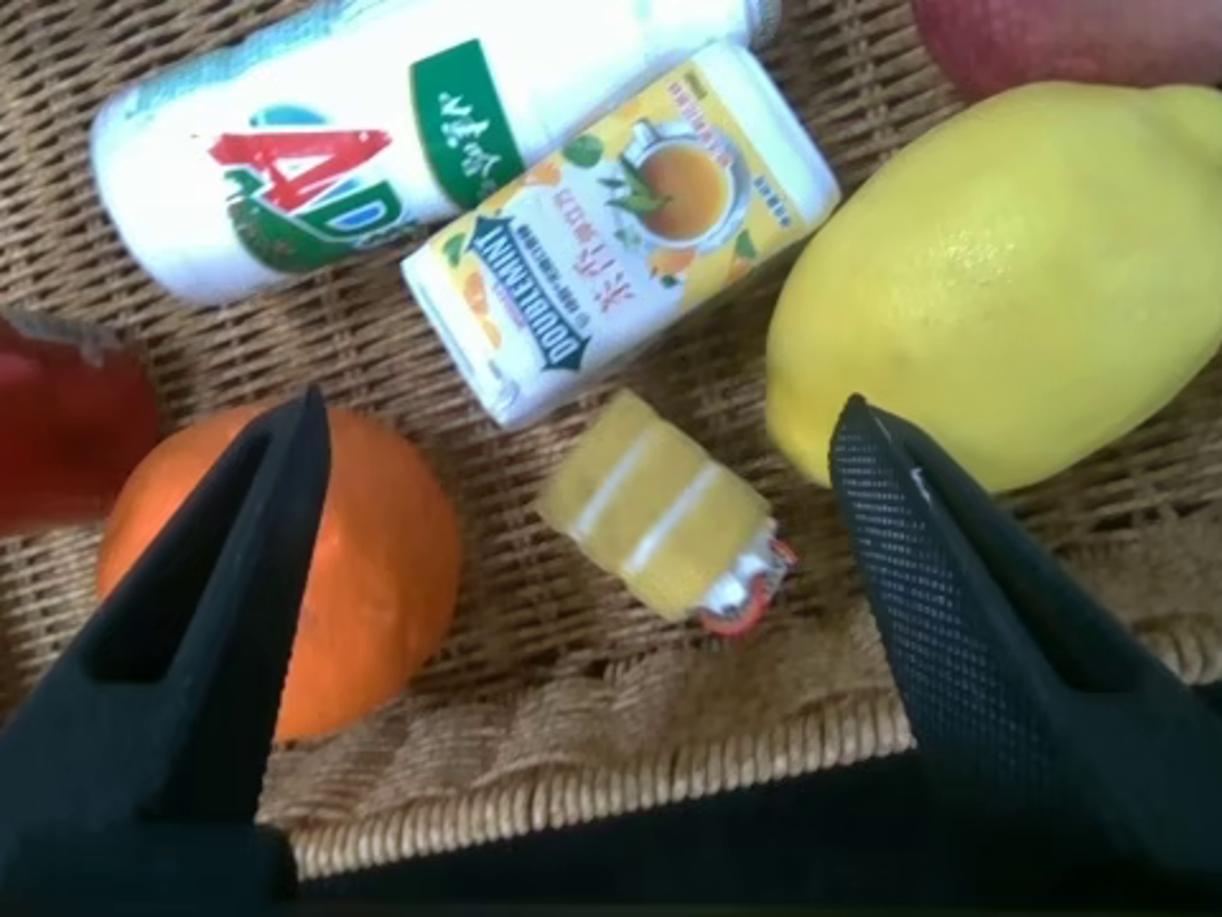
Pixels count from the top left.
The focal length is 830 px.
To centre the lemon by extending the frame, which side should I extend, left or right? right
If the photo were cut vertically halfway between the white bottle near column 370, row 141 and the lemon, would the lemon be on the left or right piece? right
